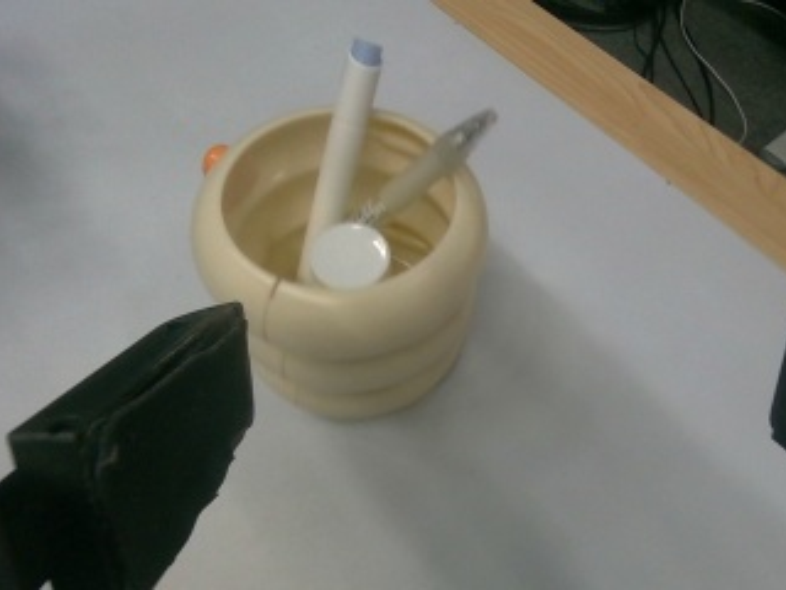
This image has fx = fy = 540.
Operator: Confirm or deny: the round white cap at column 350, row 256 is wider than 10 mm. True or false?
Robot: True
